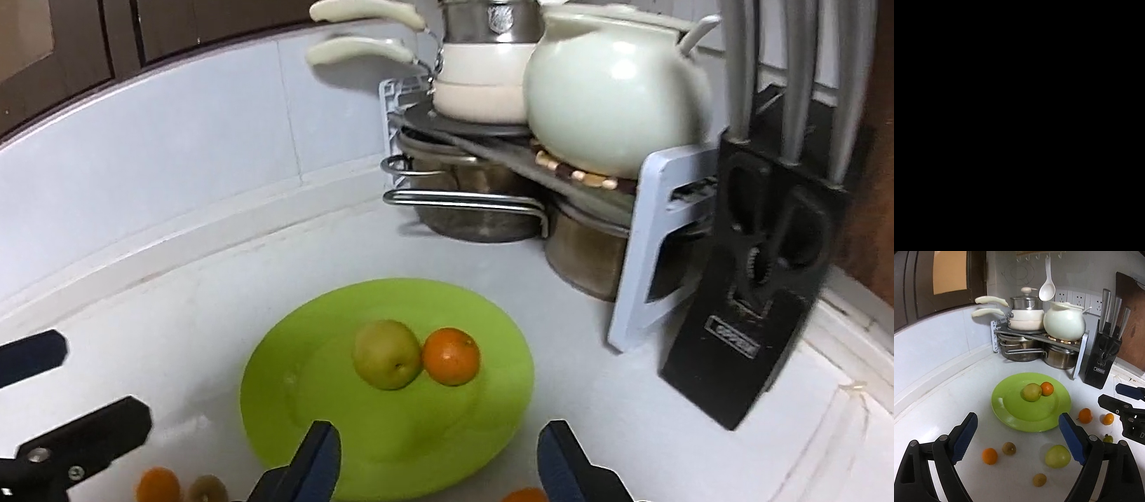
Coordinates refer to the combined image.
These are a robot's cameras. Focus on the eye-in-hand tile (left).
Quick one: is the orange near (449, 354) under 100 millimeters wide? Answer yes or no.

yes

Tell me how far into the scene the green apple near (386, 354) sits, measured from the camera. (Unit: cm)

29.4 centimeters

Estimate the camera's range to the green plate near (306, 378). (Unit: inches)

13.0 inches

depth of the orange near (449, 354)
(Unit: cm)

29.7 centimeters

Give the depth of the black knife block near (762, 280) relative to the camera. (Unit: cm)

21.1 centimeters

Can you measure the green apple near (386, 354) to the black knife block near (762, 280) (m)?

0.255 meters

